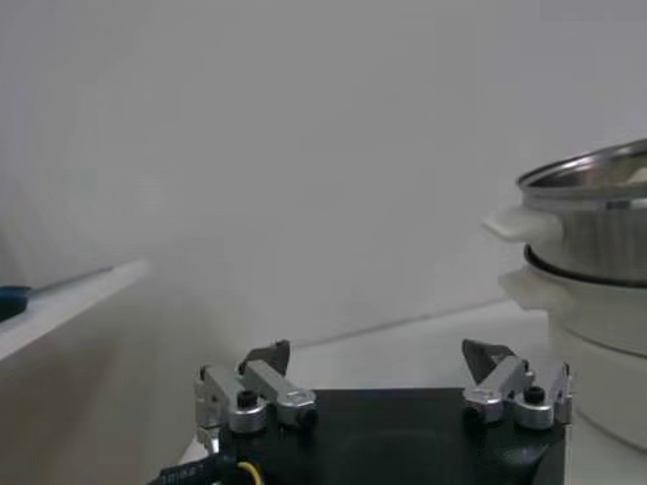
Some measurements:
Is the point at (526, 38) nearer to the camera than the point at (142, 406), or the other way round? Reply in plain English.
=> That's the point at (526, 38).
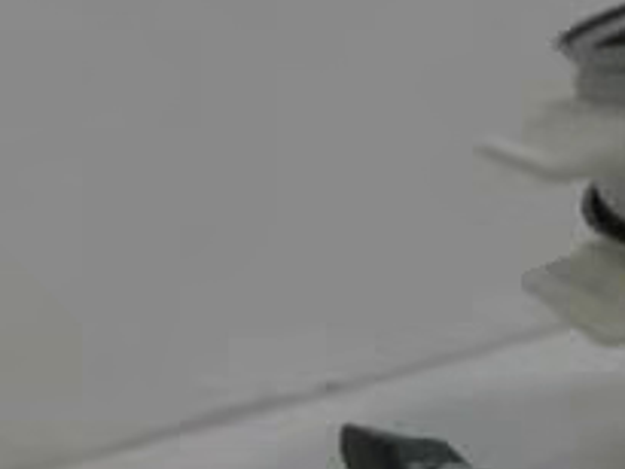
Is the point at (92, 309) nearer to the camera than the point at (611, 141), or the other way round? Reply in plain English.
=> That's the point at (611, 141).
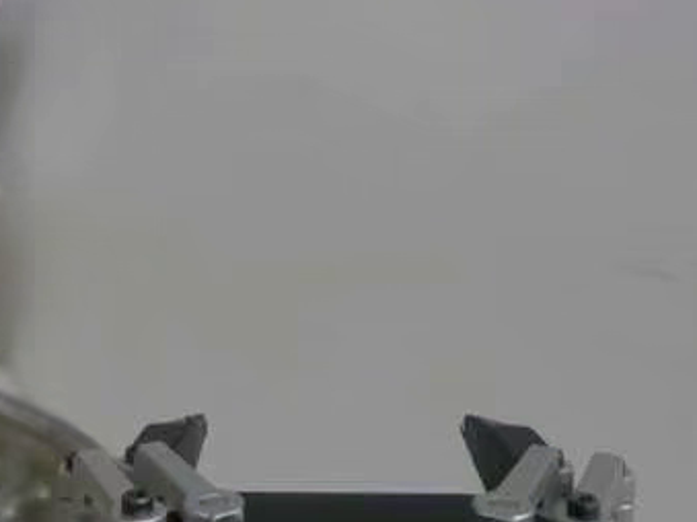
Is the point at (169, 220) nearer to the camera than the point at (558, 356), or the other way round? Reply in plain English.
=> That's the point at (558, 356).
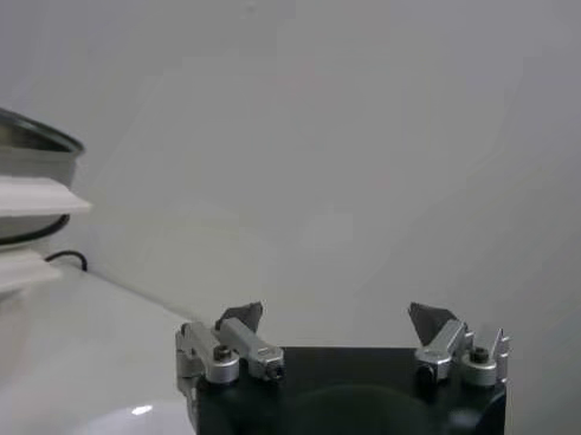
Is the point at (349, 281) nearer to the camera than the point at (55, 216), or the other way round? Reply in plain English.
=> That's the point at (55, 216).
